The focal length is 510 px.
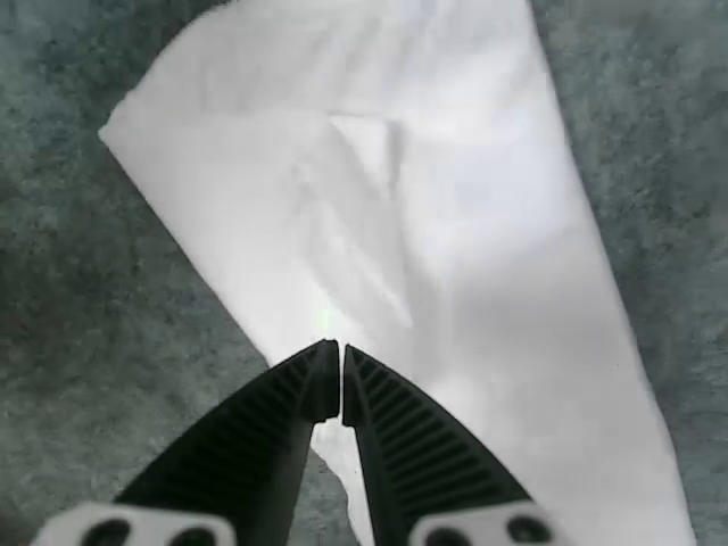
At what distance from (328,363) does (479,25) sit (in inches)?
4.54

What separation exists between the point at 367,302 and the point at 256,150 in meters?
0.068

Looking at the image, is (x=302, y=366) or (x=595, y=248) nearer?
(x=302, y=366)

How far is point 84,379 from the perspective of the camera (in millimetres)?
205

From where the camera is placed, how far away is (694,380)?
0.700ft

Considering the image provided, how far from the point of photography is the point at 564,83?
0.169 metres

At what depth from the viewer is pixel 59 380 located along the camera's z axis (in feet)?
0.672

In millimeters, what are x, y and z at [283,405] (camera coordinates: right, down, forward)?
(-19, 27, 106)

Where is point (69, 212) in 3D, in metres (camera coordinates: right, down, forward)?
(-0.106, -0.021, 0.179)

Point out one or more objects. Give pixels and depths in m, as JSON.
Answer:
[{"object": "white shirt", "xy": [454, 228], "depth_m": 0.185}]

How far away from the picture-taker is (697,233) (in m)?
0.189

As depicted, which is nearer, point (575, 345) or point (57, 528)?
point (57, 528)

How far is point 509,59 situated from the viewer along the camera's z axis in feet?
0.543

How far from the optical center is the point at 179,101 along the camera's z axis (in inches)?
6.57

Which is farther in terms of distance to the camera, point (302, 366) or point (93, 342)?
point (93, 342)

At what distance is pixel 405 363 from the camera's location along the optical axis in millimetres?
206

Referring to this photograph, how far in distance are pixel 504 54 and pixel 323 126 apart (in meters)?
0.063

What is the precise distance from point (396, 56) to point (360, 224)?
2.23 inches
